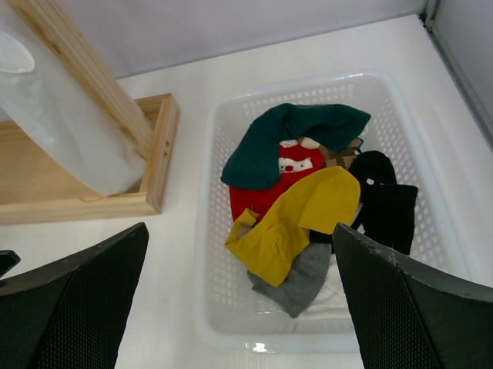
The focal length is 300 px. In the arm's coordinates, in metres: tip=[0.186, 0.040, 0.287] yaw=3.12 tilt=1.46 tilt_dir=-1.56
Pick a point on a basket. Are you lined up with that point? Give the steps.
Basket: pixel (236, 318)
Going straight down, the gripper lands at: (293, 318)
Gap right in the picture ≈ -0.066 m
Gap up in the picture ≈ 0.000 m
Picture right, in the arm's axes = (cos(yaw), sin(yaw)) = (cos(3.12), sin(3.12)) = (-1.000, 0.022)
Picture up, in the arm's axes = (-sin(yaw), cos(yaw)) = (-0.022, -1.000)
Move = gap right * picture right + gap up * picture up = -0.066 * (-1.000, 0.022) + 0.000 * (-0.022, -1.000) = (0.066, -0.001) m
Target = tip + move = (0.186, 0.040) + (0.066, -0.001) = (0.252, 0.039) m
Length of the move = sqrt(0.066^2 + (-0.001)^2) = 0.066 m
Lined up (within 0.02 m)? 0.066 >= 0.02, so no
